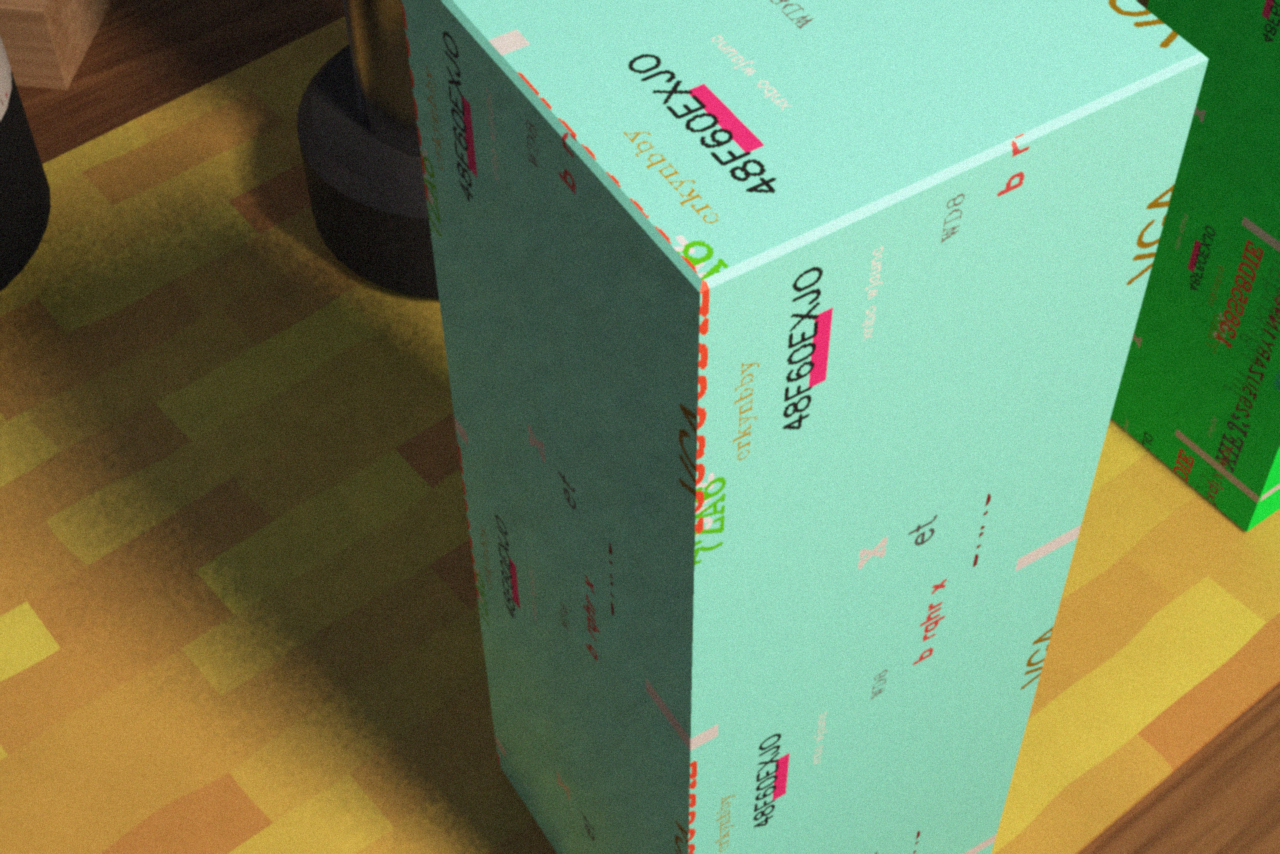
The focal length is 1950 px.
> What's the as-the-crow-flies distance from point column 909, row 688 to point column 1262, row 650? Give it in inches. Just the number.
5.6
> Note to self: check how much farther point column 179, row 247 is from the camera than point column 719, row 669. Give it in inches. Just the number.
9.1
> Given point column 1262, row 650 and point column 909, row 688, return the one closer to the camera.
point column 909, row 688
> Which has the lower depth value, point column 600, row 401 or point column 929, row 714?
point column 600, row 401
